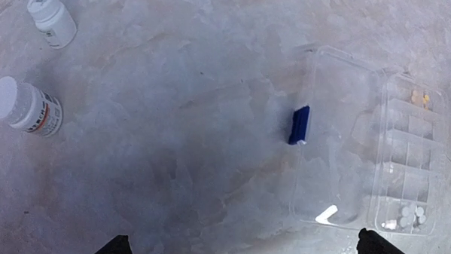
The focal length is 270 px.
What horizontal direction in the frame should the white cap located at x=44, y=5 be shifted so that it lines up with the gripper?
right
As pictured, is the white bottle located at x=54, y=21 to the left or the right of the gripper fingers?
left
